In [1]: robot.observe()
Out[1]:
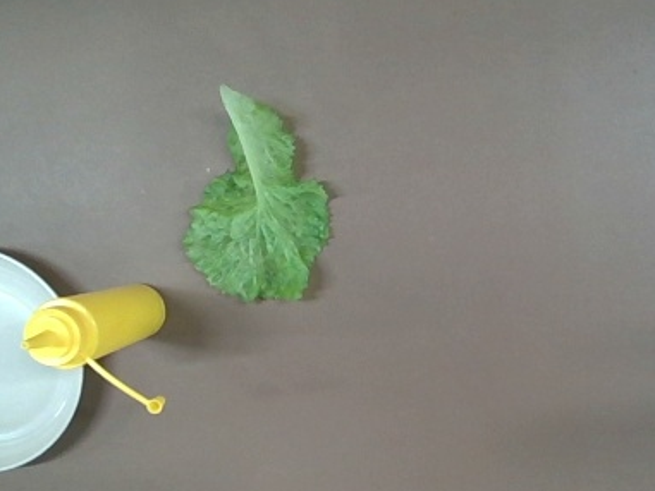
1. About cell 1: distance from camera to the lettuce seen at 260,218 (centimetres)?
roughly 55.0 centimeters
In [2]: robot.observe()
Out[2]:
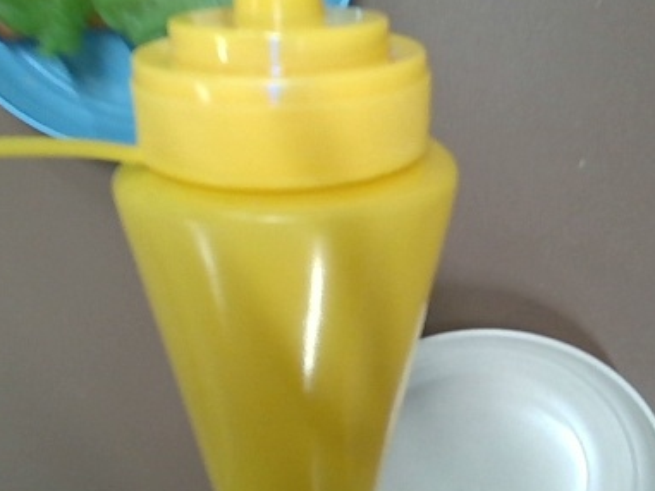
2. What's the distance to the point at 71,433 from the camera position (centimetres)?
roughly 36.2 centimeters
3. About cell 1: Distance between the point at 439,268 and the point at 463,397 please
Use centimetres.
roughly 11.3 centimeters
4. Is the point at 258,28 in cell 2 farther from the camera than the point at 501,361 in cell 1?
no
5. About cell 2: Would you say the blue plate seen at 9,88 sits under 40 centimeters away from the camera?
yes
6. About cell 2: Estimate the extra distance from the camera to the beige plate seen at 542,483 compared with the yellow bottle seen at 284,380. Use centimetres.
roughly 24.5 centimeters
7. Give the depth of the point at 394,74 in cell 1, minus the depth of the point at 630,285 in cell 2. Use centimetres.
23.0 centimeters
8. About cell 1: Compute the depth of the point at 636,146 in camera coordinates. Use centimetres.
roughly 53.1 centimeters
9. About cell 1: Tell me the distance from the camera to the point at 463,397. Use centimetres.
roughly 55.4 centimeters
